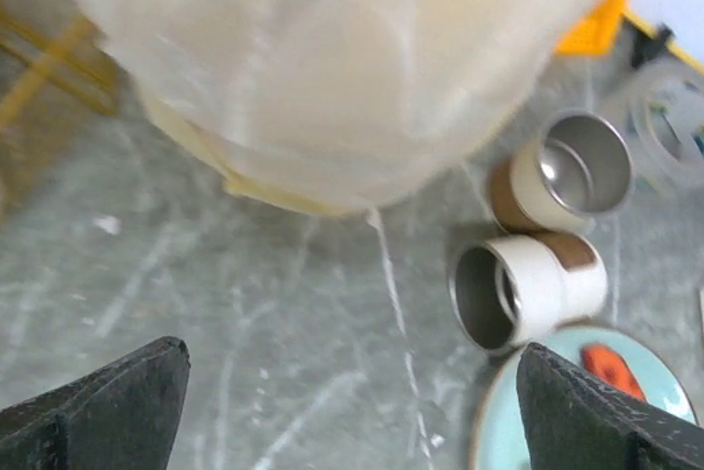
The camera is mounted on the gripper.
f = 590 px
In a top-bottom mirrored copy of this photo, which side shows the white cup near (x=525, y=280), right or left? Right
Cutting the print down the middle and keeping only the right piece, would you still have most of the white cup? Yes
